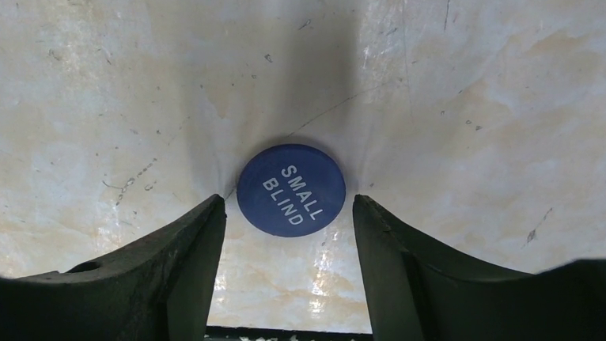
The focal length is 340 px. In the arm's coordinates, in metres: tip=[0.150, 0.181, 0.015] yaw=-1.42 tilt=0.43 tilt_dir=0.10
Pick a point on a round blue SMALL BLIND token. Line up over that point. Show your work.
Round blue SMALL BLIND token: pixel (291, 187)
Going straight down, the gripper lands at: (290, 200)
Offset right in the image ≈ 0.001 m
Offset up in the image ≈ 0.010 m
Image right, in the arm's axes = (cos(yaw), sin(yaw)) = (cos(-1.42), sin(-1.42)) = (0.150, -0.989)
Image up, in the arm's axes = (-sin(yaw), cos(yaw)) = (0.989, 0.150)
Move = offset right × image right + offset up × image up = 0.001 × (0.150, -0.989) + 0.010 × (0.989, 0.150) = (0.010, 0.001) m
New position = tip + move = (0.150, 0.181) + (0.010, 0.001) = (0.160, 0.182) m
Length of the move = √(0.010² + 0.001²) = 0.010 m
Lined up before moving (within 0.02 m)? 0.010 < 0.02, so yes
